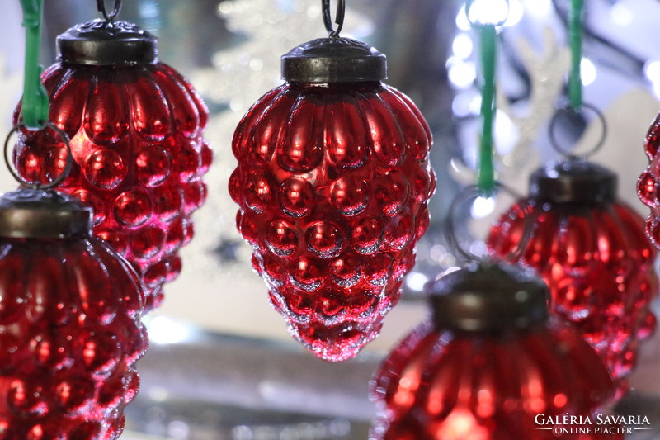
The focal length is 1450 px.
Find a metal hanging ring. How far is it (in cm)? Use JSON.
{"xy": [479, 193], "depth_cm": 32.0}
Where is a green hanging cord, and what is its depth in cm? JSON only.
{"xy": [487, 106], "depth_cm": 32.3}
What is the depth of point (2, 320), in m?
0.312
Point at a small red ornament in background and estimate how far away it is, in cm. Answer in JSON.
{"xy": [333, 193], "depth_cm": 36.0}
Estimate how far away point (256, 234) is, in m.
0.376
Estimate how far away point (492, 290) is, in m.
0.291
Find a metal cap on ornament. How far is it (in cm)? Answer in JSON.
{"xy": [488, 298], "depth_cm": 28.8}
